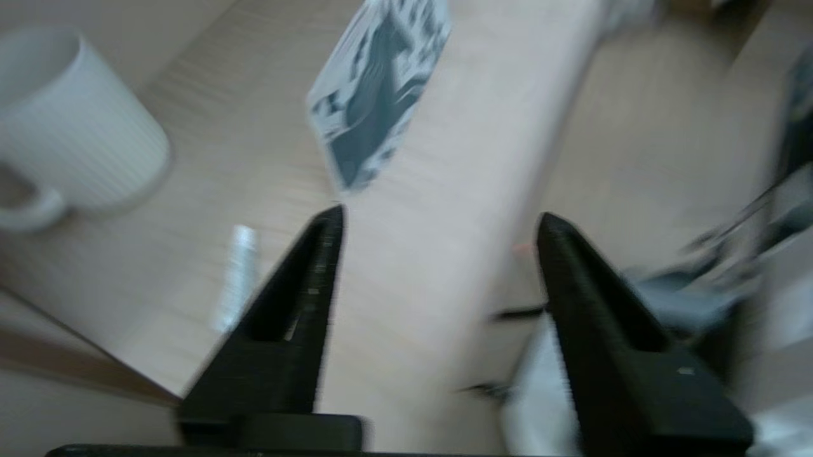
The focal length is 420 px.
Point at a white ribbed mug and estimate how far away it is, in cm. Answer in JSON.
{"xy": [83, 138], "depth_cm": 27.2}
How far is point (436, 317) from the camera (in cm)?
24.8
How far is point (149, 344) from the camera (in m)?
0.253
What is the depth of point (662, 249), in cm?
101.9
